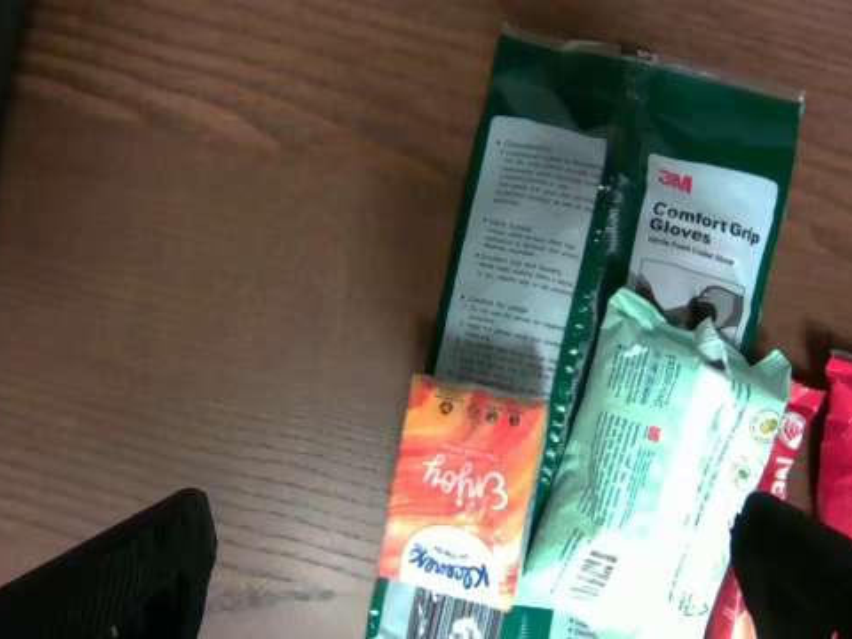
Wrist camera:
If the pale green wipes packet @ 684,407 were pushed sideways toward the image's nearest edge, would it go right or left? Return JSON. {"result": "right"}
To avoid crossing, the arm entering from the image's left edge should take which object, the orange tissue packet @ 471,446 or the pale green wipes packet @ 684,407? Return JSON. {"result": "the orange tissue packet"}
